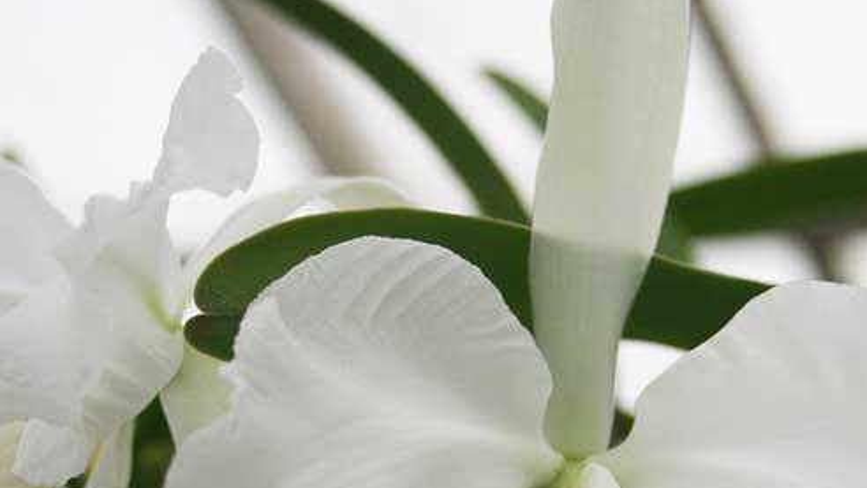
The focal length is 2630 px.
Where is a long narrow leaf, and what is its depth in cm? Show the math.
Location: (476, 244)
Opposite edges: (212, 265), (762, 291)
Size in the image = √((762 − 212)² + (291 − 265)²) = 551 px
Actual size ≈ 8.4 cm
Distance from the camera = focal length × actual size ÷ size in the image = 2630 × 8.4 ÷ 551 = 40.1 cm
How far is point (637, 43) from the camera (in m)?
0.42
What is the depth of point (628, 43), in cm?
41.6
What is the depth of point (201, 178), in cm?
39.7
